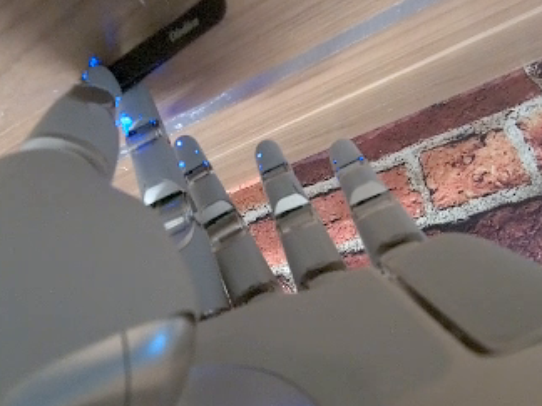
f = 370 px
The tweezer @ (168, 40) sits 124 millimetres from the camera.
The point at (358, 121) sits 375 millimetres from the camera.
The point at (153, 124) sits 132 millimetres from the camera.
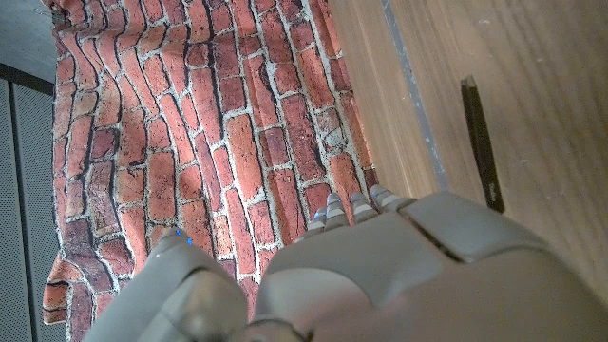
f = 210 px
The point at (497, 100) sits 135 millimetres from the camera.
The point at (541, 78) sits 108 millimetres from the camera.
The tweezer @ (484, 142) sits 150 millimetres from the camera.
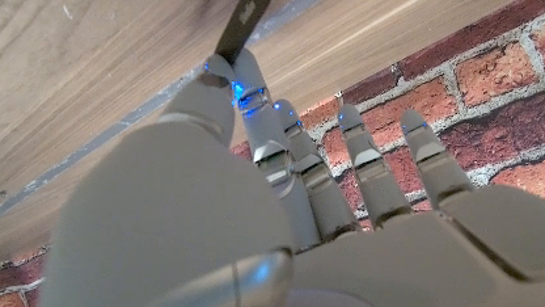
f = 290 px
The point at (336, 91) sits 450 millimetres from the camera.
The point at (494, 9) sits 359 millimetres from the camera.
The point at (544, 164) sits 303 millimetres from the camera.
